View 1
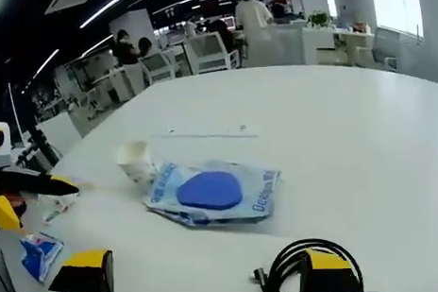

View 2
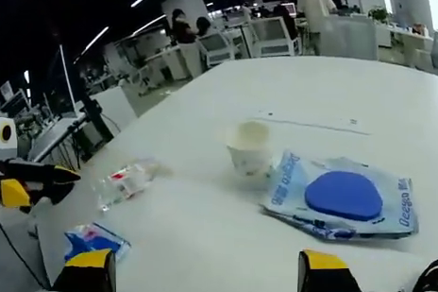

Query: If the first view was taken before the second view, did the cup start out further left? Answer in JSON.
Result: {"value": "yes"}
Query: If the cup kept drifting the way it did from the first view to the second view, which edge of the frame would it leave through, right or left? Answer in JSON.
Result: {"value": "right"}
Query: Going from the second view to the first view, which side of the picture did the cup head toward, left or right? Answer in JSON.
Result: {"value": "left"}
